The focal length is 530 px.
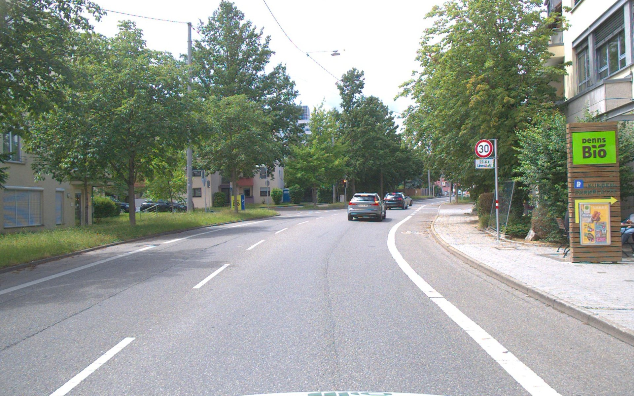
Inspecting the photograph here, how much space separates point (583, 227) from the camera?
1169cm

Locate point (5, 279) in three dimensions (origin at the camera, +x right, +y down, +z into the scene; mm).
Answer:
(-6541, 1667, 11009)

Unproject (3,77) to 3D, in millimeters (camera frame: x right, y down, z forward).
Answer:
(-7230, -2537, 12106)

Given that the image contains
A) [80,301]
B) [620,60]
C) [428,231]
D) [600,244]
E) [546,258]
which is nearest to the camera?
[80,301]

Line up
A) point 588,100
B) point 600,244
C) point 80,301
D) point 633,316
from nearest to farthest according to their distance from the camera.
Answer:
point 633,316 → point 80,301 → point 600,244 → point 588,100

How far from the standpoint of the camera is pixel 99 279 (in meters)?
10.1

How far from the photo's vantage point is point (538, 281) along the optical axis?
9.29 metres

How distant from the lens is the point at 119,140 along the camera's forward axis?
22945 millimetres

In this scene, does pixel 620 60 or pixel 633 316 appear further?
pixel 620 60

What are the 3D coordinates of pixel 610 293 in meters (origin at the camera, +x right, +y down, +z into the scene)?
(4.47, 1.47, 8.28)

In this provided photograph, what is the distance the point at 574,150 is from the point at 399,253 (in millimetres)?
4897

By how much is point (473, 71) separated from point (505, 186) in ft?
14.1

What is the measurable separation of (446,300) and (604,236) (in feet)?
18.8

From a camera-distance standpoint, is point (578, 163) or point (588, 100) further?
point (588, 100)

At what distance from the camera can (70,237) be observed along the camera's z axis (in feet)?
56.8

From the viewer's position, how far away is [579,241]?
11755 millimetres

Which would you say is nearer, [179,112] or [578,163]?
[578,163]

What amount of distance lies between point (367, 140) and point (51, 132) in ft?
165

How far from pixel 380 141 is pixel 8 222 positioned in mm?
48737

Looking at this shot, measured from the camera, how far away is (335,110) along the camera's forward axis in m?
76.1

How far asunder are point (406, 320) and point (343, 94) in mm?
68248

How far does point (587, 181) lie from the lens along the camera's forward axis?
38.4 feet

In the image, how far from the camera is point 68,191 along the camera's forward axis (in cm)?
3336
